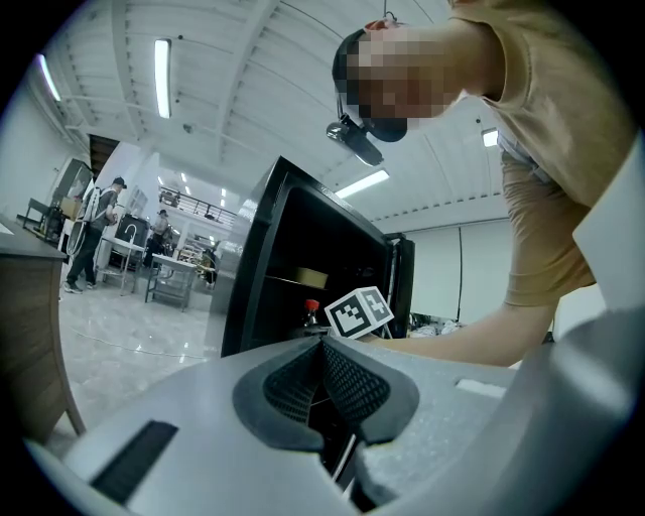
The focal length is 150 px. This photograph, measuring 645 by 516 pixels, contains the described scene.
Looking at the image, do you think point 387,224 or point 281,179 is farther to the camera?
point 387,224

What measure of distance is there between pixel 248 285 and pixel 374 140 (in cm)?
234.3

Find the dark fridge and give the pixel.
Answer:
[286,252]

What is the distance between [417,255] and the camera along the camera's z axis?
3048mm

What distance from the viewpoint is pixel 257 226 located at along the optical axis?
0.578 ft

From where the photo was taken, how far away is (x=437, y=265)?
8.764 ft

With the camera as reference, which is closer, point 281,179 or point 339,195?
point 281,179

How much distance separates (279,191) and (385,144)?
215.3 centimetres

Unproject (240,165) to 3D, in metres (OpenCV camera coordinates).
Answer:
(-1.627, -1.835, 2.532)

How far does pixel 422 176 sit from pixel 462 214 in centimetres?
121.4

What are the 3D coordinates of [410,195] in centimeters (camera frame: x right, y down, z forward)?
(169.9, -122.1, 257.6)

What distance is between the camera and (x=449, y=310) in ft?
7.364

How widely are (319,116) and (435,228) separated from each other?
9.983ft

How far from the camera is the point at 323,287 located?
424 millimetres

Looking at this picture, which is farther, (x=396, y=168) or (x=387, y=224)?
(x=387, y=224)

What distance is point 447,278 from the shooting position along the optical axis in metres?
2.458

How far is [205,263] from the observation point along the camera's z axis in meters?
2.811

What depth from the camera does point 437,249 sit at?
273.5 cm
